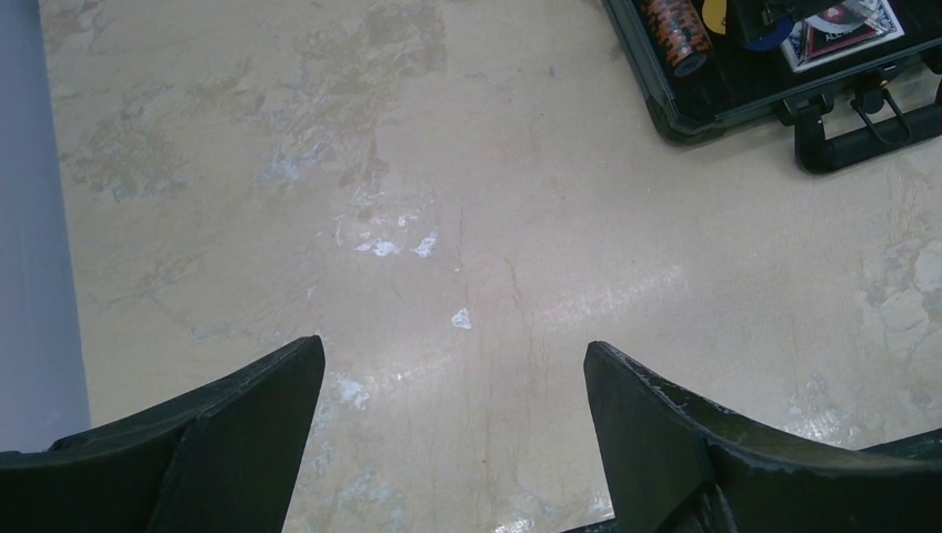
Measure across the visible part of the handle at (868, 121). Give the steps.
Real size ≈ 4.6 cm
Endpoints: (864, 99), (876, 155)
Size in the image = √((876 − 864)² + (155 − 99)²) = 57 px
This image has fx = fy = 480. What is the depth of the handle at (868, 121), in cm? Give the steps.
Distance = focal length × real size / size in the image = 480 × 4.6 / 57 = 38.7 cm
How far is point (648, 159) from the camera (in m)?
0.41
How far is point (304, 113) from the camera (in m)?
0.45
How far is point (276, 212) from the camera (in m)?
0.43
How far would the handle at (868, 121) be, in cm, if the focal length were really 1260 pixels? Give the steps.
Distance = focal length × real size / size in the image = 1260 × 4.6 / 57 = 101.7 cm
